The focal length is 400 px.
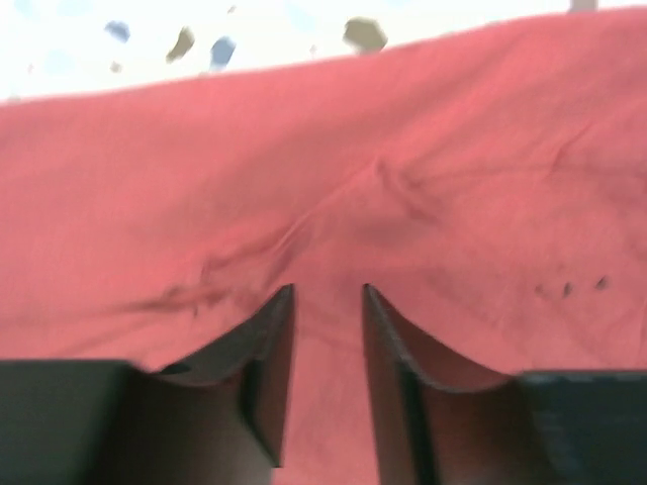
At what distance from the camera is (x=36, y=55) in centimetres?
20.9

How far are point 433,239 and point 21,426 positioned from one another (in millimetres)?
183

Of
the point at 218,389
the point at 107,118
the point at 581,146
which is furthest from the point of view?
the point at 107,118

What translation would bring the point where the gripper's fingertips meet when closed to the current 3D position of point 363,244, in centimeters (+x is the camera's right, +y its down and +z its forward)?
(1.7, -2.0, 5.3)

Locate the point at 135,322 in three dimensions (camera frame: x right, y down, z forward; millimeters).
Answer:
(-112, 42, 225)

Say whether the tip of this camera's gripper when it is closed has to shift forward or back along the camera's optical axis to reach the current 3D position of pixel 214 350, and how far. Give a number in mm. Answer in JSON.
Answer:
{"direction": "back", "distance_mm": 62}

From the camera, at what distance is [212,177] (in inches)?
8.13

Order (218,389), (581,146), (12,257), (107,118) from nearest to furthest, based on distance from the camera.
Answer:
(218,389) → (581,146) → (107,118) → (12,257)

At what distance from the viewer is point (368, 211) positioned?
0.654ft

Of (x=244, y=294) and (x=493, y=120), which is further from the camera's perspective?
(x=244, y=294)

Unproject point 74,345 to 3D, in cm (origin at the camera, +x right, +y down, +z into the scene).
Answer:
(-15.2, 5.7, 23.3)

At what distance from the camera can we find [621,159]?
7.11 inches

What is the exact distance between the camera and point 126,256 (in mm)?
219

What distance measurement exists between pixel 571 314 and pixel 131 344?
237mm

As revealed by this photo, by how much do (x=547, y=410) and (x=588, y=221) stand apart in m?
0.189

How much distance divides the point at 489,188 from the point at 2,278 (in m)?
0.278

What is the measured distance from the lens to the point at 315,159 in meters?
0.199

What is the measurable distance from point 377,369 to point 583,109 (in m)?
0.161

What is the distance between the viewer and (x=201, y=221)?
0.692 ft

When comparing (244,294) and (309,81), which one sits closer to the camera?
(309,81)

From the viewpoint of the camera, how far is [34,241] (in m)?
0.226

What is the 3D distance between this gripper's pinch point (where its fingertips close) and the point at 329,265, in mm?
57

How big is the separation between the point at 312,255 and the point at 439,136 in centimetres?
8.5

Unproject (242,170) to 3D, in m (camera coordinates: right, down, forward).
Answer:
(-0.046, -0.040, 0.204)

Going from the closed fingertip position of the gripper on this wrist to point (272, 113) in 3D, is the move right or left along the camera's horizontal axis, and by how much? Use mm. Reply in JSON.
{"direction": "left", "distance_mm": 28}

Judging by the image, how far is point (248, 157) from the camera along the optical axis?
20.3 centimetres

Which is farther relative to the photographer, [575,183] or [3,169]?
[3,169]
